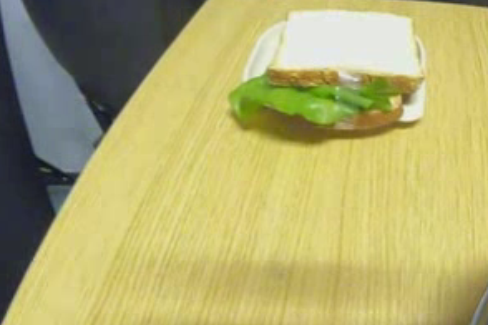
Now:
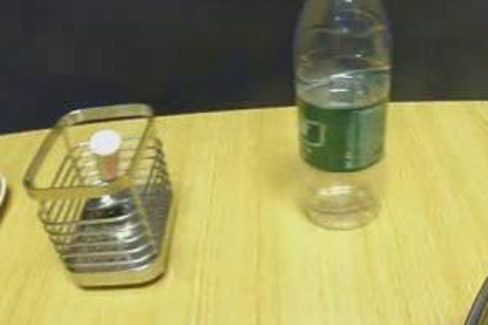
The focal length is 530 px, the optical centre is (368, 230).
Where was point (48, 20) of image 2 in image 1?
out of view
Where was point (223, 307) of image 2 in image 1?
out of view
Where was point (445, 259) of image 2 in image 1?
out of view
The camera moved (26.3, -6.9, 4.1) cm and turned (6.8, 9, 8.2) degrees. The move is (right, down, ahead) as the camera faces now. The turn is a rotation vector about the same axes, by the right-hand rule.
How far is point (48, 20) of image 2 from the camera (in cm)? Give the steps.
Same point in image 1: out of view, so can't triangulate
Estimated depth: about 43.7 cm
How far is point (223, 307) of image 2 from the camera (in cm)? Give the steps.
Same point in image 1: out of view, so can't triangulate
Estimated depth: about 31.1 cm
